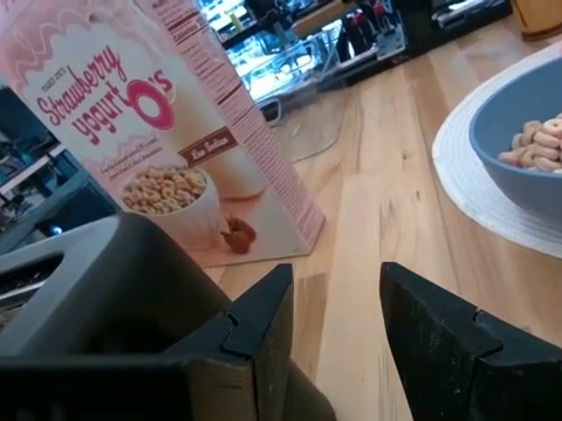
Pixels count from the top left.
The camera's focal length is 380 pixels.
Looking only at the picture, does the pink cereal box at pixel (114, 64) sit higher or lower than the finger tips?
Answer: higher
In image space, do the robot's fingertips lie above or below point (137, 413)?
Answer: above
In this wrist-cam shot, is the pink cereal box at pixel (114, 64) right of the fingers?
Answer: nope
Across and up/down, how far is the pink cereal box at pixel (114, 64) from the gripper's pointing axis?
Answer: 0.156 metres to the left, 0.065 metres up
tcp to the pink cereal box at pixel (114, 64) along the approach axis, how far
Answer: 0.218 metres
